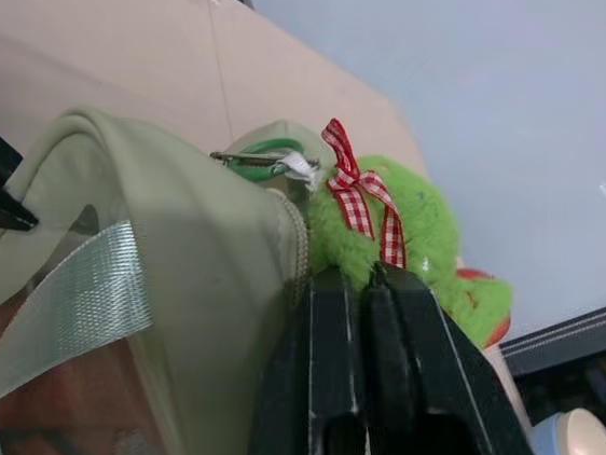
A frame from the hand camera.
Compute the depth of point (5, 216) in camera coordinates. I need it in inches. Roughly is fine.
5 inches.

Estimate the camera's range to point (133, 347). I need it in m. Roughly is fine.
0.08 metres.

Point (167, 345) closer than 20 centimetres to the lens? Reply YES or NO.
YES.

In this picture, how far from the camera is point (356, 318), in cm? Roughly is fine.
7 centimetres.

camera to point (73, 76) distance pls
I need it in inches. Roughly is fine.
11 inches.

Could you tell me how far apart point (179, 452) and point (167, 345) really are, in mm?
18 millimetres.

